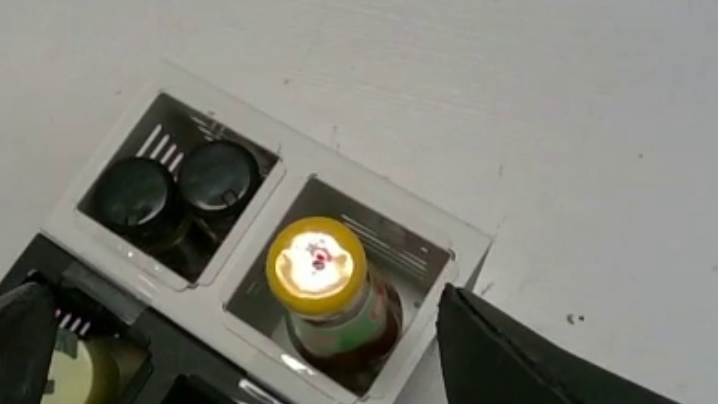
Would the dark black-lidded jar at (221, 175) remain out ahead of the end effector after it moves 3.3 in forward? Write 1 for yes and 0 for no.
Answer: 1
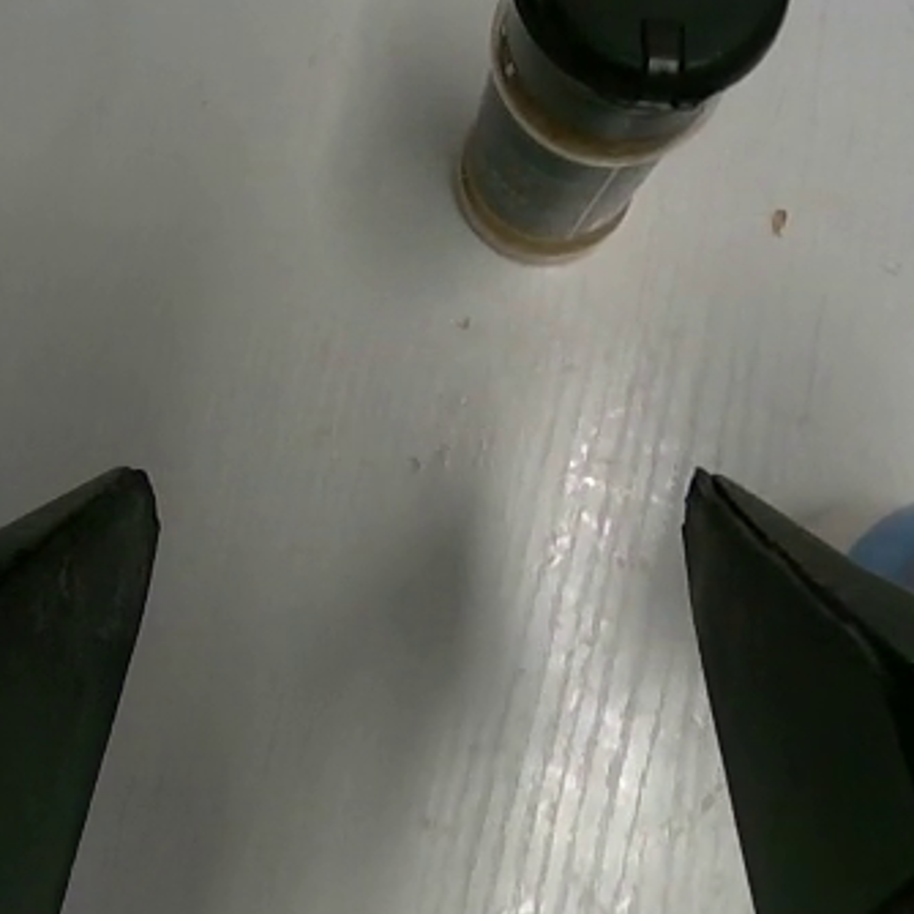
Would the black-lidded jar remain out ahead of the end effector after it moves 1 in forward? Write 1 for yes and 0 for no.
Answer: 1
